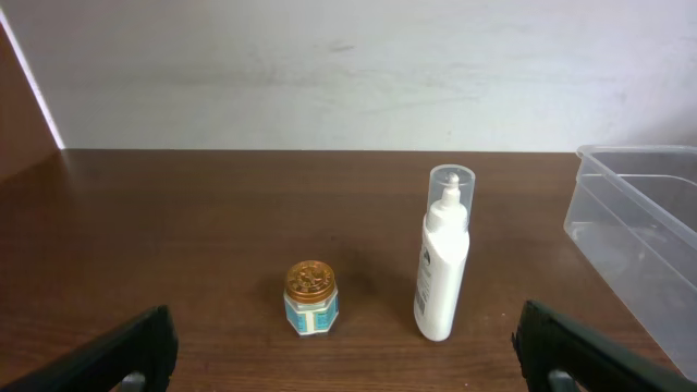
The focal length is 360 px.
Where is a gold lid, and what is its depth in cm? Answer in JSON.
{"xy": [310, 284], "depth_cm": 27.4}
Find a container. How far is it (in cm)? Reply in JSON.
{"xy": [630, 224], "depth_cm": 31.1}
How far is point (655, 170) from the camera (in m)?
0.377
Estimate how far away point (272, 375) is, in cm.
26.2
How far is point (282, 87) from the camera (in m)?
0.585
